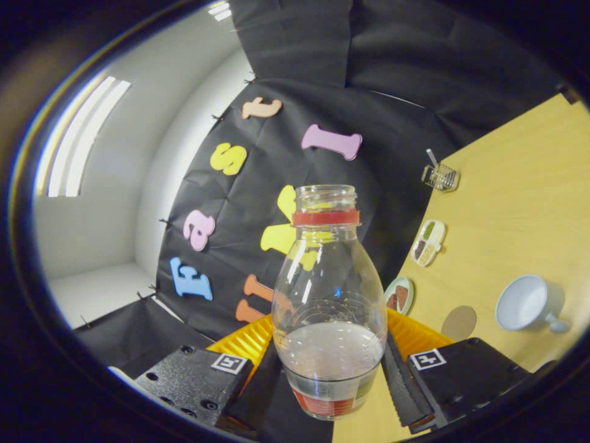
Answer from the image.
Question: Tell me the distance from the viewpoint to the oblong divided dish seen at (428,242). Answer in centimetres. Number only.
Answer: 53.2

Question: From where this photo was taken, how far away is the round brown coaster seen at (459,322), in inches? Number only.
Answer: 9.3

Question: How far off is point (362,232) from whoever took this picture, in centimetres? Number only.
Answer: 80.8

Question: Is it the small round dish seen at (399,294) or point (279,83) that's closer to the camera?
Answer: small round dish seen at (399,294)

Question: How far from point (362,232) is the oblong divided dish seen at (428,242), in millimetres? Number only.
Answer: 309

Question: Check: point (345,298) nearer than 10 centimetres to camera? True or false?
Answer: true

